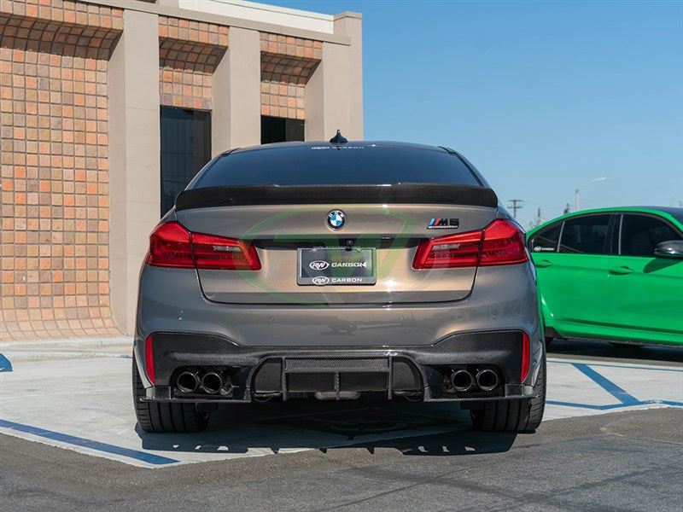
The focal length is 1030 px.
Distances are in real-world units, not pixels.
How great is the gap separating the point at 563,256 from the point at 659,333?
4.45 ft

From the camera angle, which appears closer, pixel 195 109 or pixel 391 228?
pixel 391 228

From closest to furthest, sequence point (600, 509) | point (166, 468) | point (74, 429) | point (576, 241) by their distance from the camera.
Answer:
1. point (600, 509)
2. point (166, 468)
3. point (74, 429)
4. point (576, 241)

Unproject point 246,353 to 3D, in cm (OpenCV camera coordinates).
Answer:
(-45, 47, 491)

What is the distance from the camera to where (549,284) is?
11.2 meters

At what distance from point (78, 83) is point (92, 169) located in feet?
4.73

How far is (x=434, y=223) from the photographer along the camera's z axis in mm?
5004

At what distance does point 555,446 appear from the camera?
572 centimetres

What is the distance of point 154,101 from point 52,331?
4231 mm

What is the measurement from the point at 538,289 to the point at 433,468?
1.09 m

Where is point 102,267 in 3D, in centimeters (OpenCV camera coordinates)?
(-400, 19, 1731)

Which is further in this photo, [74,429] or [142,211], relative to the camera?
[142,211]

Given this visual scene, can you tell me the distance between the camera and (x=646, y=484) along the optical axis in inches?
188

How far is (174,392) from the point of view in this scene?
511 cm

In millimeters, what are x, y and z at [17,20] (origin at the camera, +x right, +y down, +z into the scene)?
(-5097, -3700, 16250)

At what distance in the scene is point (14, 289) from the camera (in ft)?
53.6

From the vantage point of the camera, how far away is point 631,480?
4848 millimetres

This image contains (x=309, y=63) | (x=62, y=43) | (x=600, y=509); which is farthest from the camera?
(x=309, y=63)

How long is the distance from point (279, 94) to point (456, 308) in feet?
50.7

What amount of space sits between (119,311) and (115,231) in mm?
1328

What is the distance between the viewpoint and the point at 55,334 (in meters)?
16.3

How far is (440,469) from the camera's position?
512cm

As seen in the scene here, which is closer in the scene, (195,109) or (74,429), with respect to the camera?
(74,429)
